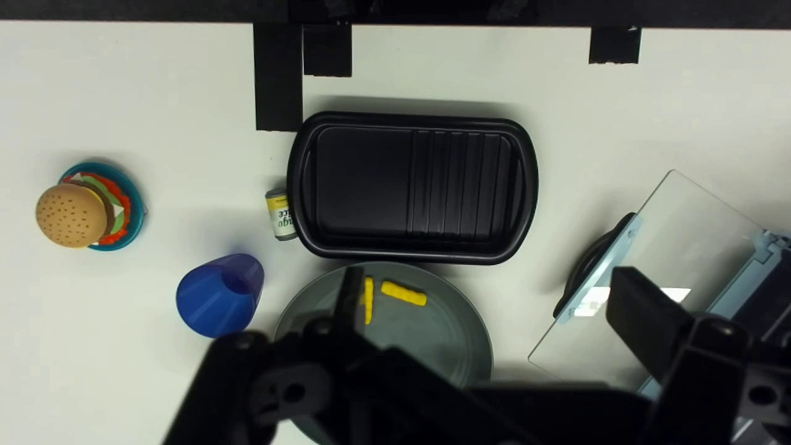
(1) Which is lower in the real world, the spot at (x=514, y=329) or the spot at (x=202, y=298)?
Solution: the spot at (x=514, y=329)
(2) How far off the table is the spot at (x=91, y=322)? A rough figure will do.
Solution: approx. 0 centimetres
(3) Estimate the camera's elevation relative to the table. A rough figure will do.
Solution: approx. 49 centimetres
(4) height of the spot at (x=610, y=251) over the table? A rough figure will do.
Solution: approx. 4 centimetres
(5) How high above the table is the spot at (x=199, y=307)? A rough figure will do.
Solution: approx. 5 centimetres
